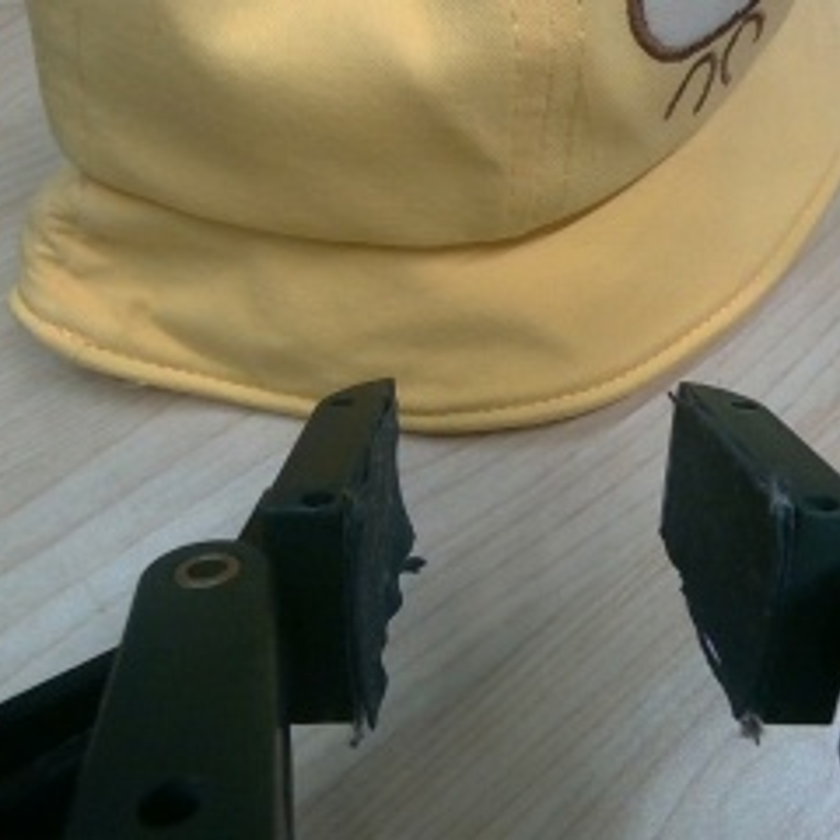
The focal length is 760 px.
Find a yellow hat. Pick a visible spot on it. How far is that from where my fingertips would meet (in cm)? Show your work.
Where the fingertips would meet: pixel (534, 464), depth ≈ 11.2 cm
Yellow hat: pixel (467, 201), depth ≈ 12.9 cm
Forward = object depth - fingertip depth = 12.9 - 11.2 = 1.7 cm
Right of the fingertips ≈ -1.0 cm
Down from the fingertips ≈ -4.4 cm
Distance = √(forward² + right² + down²) = √(1.7² + (-1.0)² + (-4.4)²) = 4.8 cm
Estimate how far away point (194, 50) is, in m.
0.109
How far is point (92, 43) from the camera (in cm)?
11.4
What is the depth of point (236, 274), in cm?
14.5
